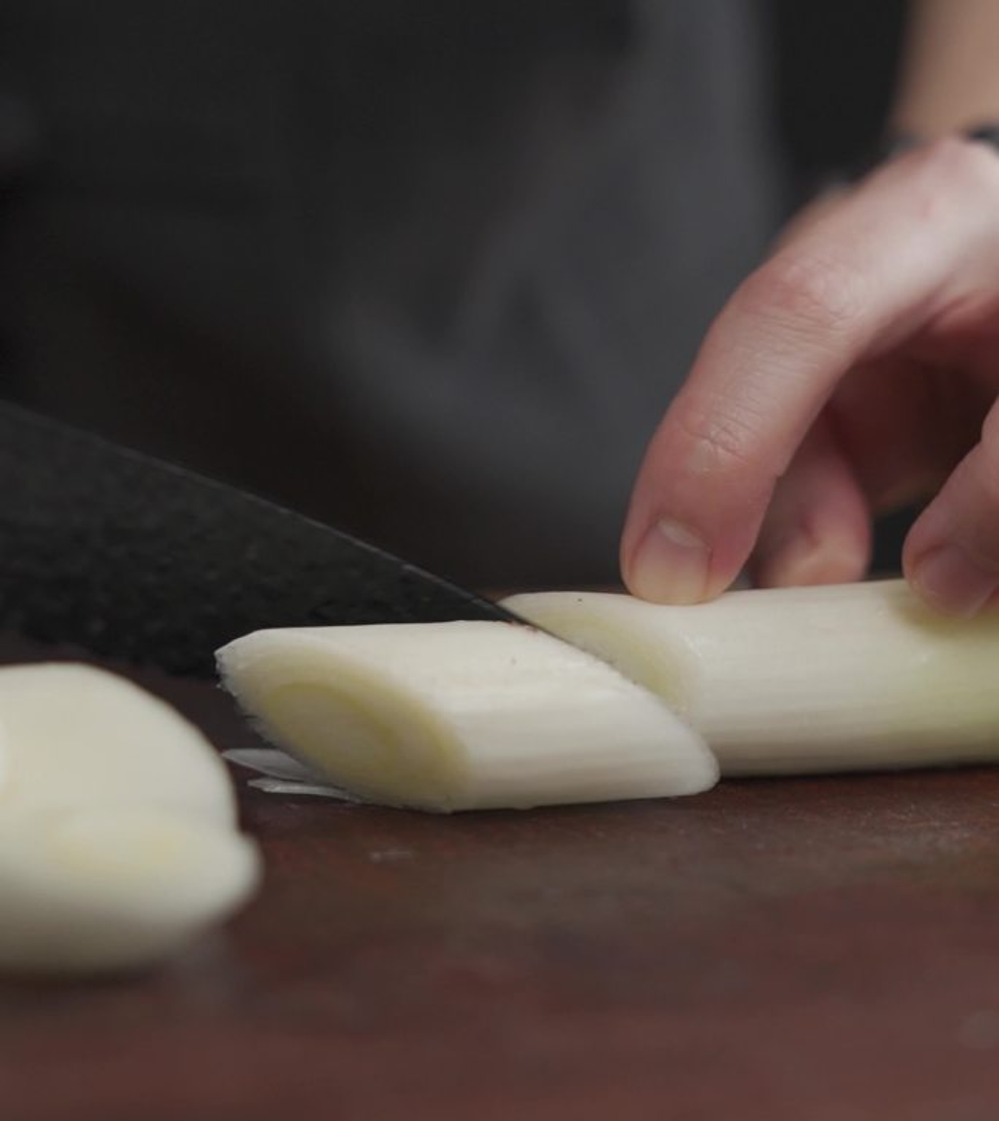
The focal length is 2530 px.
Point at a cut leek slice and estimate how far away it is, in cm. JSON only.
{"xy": [463, 714], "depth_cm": 33.5}
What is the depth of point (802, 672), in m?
0.358
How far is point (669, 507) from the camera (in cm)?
36.9
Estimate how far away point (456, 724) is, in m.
0.334
